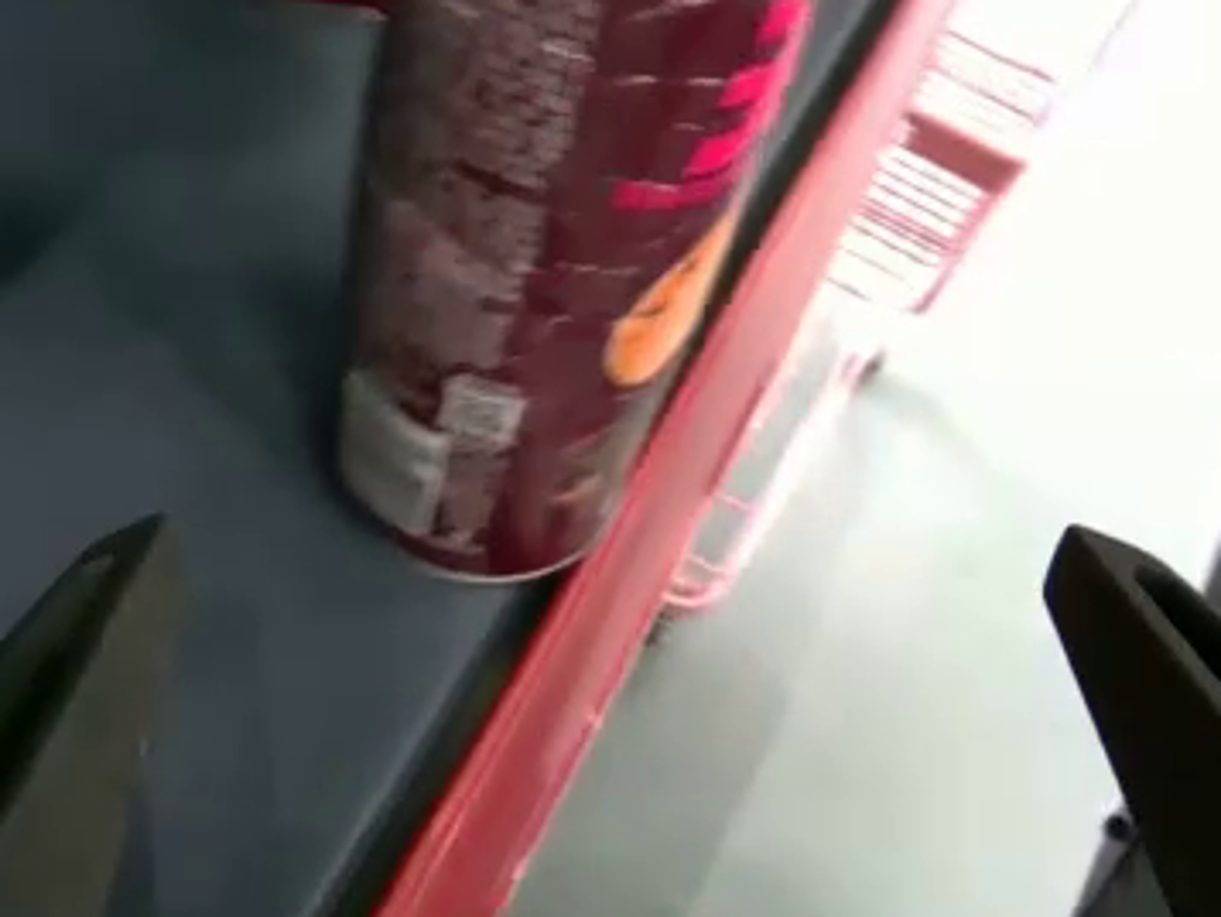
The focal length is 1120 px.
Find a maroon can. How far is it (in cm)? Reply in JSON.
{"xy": [576, 90], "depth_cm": 14.9}
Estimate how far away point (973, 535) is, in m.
1.598
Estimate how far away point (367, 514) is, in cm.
24.5
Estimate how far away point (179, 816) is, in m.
0.207
